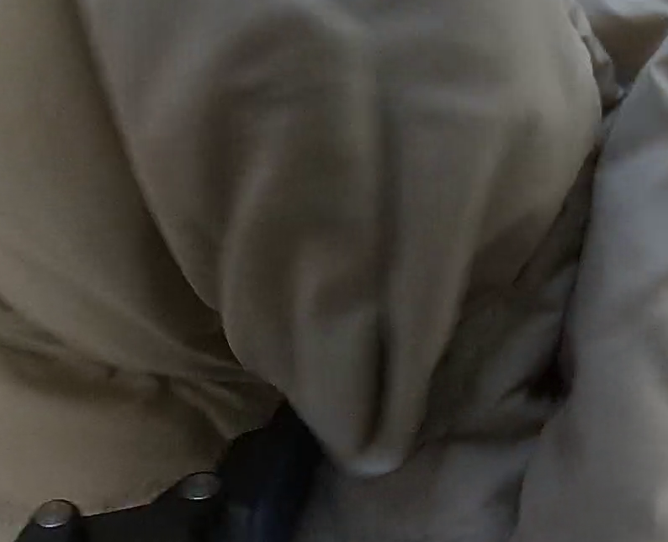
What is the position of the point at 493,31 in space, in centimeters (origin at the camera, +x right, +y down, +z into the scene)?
(2.3, -3.7, 7.1)

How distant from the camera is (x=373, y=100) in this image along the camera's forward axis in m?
0.075

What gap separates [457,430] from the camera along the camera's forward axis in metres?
0.080

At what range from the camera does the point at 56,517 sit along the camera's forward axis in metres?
0.078

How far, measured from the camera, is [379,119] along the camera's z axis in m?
0.075

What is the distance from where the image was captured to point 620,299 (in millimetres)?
66

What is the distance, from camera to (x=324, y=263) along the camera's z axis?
79 millimetres

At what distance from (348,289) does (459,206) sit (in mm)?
21

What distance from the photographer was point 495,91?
7.0 cm

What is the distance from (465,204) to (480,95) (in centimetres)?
1.6

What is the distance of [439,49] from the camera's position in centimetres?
7.2

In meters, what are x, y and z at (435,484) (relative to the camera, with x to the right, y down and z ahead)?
(0.015, 0.035, 0.079)

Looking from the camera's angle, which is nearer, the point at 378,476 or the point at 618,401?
the point at 618,401

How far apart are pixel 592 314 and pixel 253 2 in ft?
0.241

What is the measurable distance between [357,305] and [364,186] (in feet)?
0.060

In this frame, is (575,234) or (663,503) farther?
(575,234)

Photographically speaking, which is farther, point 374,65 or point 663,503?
point 374,65

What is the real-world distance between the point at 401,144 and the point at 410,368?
3.4 cm

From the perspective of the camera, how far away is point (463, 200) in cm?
7.1

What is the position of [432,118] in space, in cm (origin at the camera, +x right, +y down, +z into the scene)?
(1.4, -2.2, 7.2)
